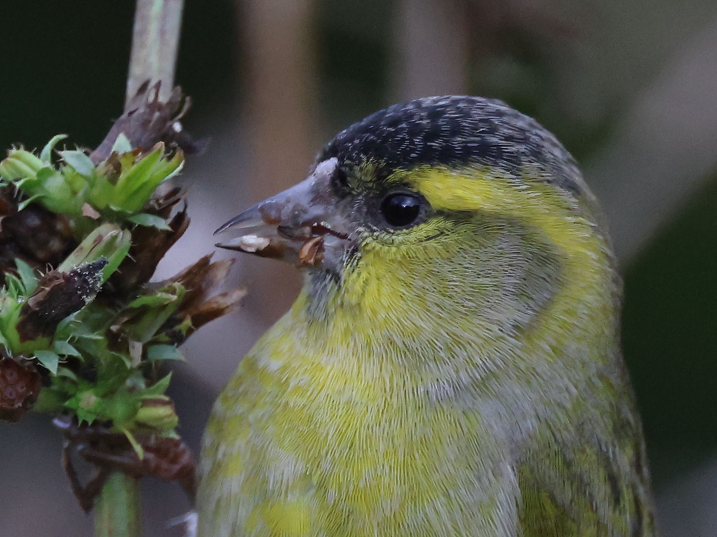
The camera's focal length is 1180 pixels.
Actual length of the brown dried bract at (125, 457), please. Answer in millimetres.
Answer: 11
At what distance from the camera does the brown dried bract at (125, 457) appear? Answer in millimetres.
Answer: 101
